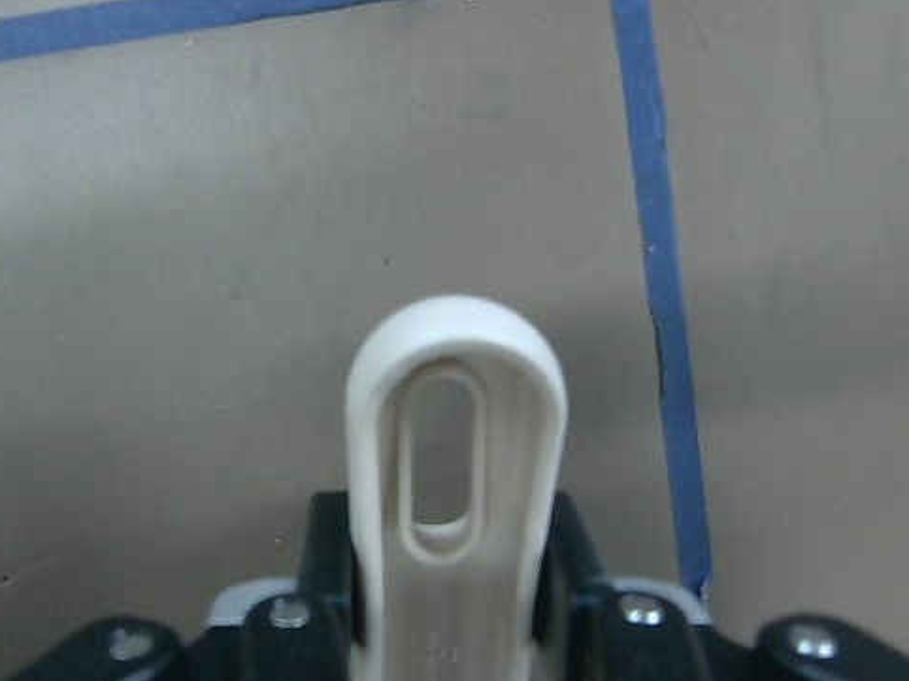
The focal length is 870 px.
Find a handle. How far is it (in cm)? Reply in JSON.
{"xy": [447, 581], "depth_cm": 15.3}
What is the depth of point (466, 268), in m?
0.23
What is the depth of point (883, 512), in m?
0.24
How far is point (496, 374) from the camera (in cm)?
13.3
